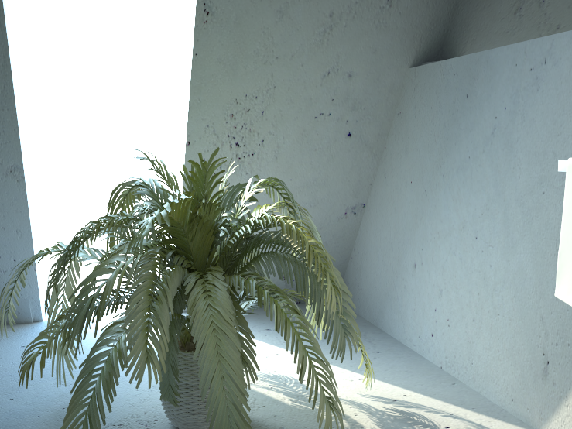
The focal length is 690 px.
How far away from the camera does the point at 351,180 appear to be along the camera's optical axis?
3336mm

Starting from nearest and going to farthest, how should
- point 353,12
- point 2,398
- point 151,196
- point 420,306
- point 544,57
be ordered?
point 544,57
point 151,196
point 2,398
point 353,12
point 420,306

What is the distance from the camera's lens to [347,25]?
9.02 feet

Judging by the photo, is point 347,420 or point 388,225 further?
point 388,225

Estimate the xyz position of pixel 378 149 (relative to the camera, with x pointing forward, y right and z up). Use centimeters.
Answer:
(323, 44, 31)

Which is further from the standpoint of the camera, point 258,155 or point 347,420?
point 258,155

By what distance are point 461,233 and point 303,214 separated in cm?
64

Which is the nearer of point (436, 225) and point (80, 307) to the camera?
point (80, 307)

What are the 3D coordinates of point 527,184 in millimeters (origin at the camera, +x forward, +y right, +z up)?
(2167, 767, 95)

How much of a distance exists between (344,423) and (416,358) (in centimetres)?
76

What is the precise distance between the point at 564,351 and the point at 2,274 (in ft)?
8.19

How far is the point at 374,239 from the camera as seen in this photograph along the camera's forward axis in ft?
11.1

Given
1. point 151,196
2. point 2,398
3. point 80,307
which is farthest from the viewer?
point 2,398

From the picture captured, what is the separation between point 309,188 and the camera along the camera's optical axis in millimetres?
3312

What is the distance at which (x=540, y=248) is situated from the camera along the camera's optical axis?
211 centimetres

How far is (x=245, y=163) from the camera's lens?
3.12 metres

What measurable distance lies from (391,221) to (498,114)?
98 cm

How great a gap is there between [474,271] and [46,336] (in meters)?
1.48

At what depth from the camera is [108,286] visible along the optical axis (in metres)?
1.86

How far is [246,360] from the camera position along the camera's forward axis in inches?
77.2

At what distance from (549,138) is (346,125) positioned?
1.18m

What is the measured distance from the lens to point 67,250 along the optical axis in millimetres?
1977

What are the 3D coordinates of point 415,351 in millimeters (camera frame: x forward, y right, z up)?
(2980, 565, -600)
